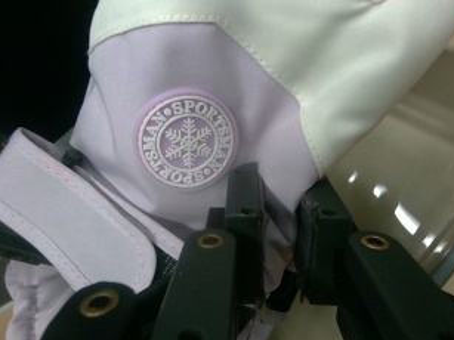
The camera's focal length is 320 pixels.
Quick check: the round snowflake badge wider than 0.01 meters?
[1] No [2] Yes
[2]
